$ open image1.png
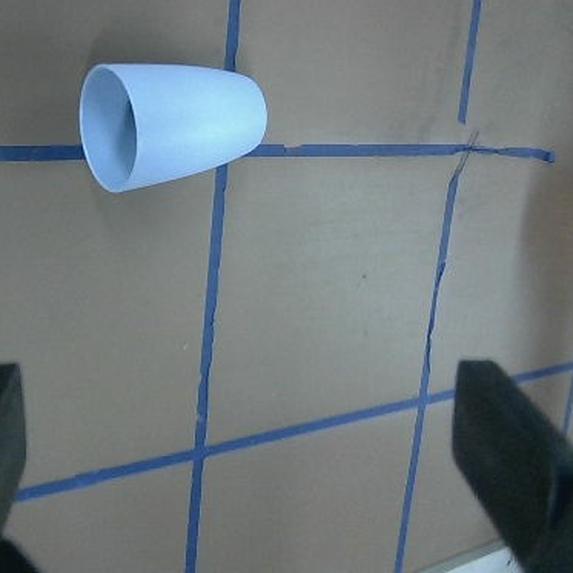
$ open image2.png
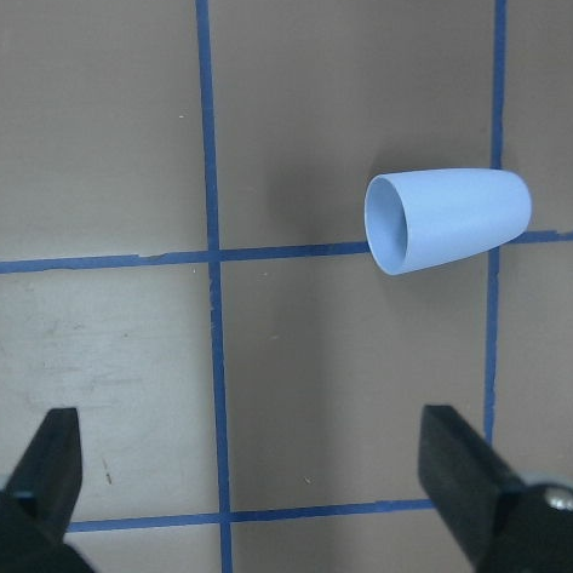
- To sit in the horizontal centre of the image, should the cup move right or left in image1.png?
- right
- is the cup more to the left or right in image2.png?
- right
